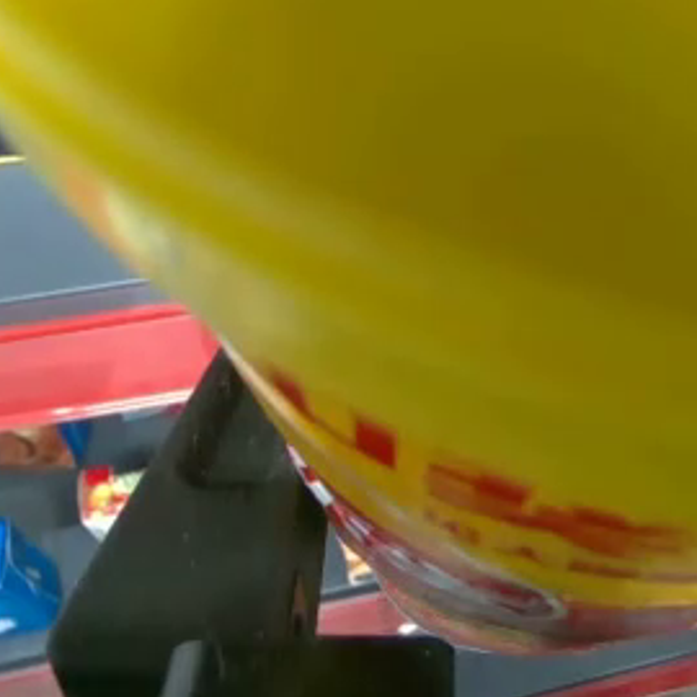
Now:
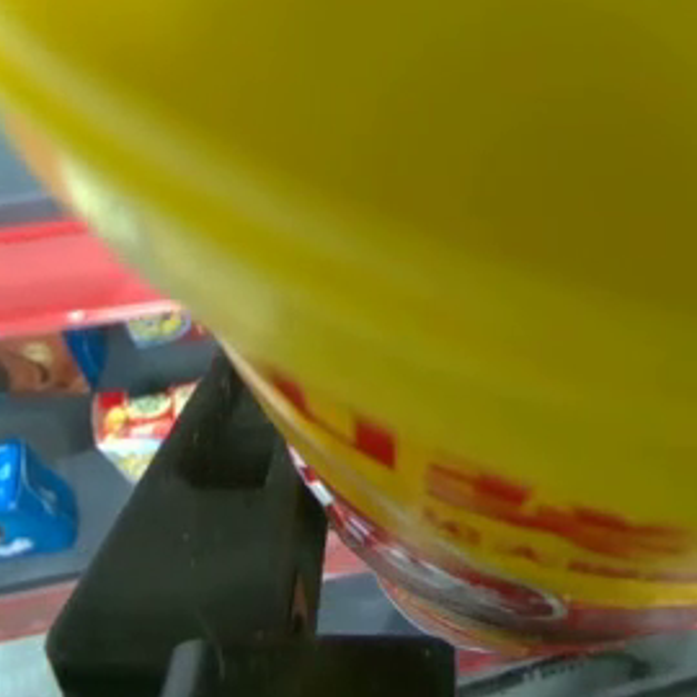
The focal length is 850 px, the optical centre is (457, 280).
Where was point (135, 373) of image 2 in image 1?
[121, 447]
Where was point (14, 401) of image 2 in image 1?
[0, 477]
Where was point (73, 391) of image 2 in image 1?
[59, 465]
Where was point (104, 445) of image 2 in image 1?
[90, 522]
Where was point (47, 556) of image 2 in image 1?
[30, 636]
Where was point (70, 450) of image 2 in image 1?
[56, 525]
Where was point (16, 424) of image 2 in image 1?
[2, 502]
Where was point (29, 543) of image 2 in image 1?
[12, 623]
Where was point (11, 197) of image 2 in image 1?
[12, 296]
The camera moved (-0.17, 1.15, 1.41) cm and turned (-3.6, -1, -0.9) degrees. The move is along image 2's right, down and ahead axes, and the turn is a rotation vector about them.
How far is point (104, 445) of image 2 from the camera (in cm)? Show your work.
In image 1: (90, 522)
Lens distortion: small
Without the rotation = (90, 522) rotated by (3.6, 1, 0.9) degrees = (110, 458)
Shift in y = 458 - 445 = 13 px
Pixels from centre = 458 - 280 = 178 px
Depth = (focal length * move down - pixels from centre * move ahead) / shift = (850 * 1.15 - 178 * 1.41) / 13 = (977.5 - 250.98) / 13 = 726.52 / 13 = 55.9 cm
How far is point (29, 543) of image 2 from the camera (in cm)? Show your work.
In image 1: (12, 623)
Lens distortion: small
Without the rotation = (12, 623) rotated by (3.6, 1, 0.9) degrees = (36, 553)
Shift in y = 553 - 543 = 10 px
Pixels from centre = 553 - 280 = 273 px
Depth = (focal length * move down - pixels from centre * move ahead) / shift = (850 * 1.15 - 273 * 1.41) / 10 = (977.5 - 384.93) / 10 = 592.57 / 10 = 59.3 cm
